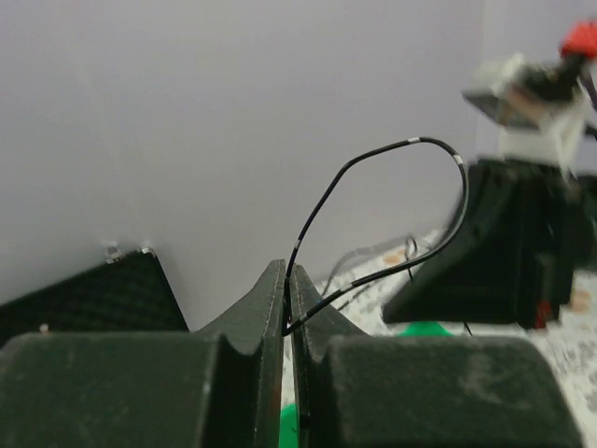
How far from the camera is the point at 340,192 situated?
79.2cm

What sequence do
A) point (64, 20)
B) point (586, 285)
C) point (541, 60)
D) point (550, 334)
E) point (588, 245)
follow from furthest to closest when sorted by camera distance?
point (541, 60) → point (586, 285) → point (550, 334) → point (64, 20) → point (588, 245)

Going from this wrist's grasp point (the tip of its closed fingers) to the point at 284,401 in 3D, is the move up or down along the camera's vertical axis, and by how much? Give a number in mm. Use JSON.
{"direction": "down", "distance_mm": 31}

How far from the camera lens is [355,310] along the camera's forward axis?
734mm

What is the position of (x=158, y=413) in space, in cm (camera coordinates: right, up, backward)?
(-1.1, -1.5, -2.9)

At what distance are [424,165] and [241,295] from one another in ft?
1.739

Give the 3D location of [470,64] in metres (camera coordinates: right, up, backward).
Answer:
(0.416, 0.377, -0.840)

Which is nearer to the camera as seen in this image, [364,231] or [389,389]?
[389,389]

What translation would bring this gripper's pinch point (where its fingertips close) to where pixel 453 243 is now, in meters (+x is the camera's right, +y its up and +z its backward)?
(0.105, 0.008, -0.083)

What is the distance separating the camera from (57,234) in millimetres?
569

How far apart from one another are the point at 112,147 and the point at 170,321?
30.7 centimetres

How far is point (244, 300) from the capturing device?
10.0cm

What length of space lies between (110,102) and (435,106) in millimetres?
674

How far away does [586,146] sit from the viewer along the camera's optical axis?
691mm

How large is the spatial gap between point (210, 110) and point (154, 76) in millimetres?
99

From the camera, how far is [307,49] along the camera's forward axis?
0.651 metres

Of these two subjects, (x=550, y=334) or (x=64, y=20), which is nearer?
(x=64, y=20)

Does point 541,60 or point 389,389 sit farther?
point 541,60

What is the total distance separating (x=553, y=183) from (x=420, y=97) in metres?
0.679

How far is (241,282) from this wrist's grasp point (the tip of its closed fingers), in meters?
0.617

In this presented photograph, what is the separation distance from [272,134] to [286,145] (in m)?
0.036

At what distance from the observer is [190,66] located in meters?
0.575

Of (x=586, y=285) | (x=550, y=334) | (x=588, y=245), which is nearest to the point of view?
(x=588, y=245)

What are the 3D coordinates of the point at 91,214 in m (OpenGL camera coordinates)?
(-0.319, 0.021, -0.582)

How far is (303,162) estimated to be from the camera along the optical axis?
2.384 ft

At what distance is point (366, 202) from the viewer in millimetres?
834

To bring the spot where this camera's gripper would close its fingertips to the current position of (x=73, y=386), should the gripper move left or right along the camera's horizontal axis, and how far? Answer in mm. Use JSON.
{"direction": "left", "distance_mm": 17}
